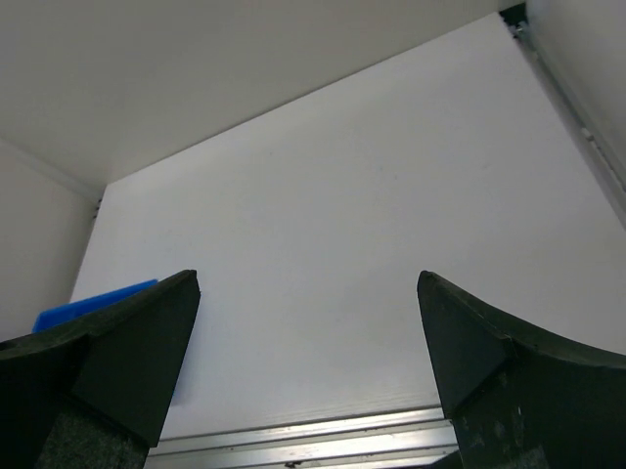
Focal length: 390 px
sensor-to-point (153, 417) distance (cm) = 11.1
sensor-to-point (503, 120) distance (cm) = 63.3
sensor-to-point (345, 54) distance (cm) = 84.3
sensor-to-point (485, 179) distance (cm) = 59.6
